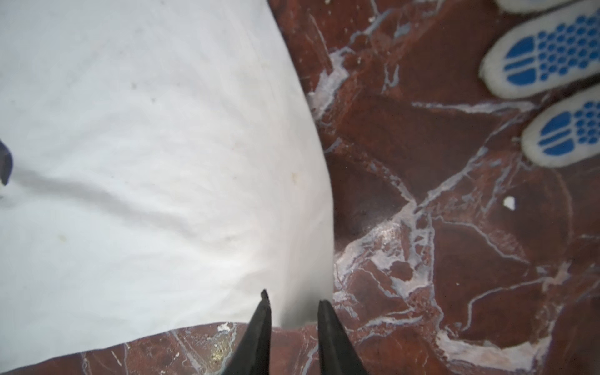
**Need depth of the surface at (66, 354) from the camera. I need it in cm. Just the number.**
19

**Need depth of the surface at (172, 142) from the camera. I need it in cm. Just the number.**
13

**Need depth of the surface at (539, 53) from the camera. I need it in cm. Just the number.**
9

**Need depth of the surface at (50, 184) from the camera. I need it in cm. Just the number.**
15

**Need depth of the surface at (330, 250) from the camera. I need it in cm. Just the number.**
13

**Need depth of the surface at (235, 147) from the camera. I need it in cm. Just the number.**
13

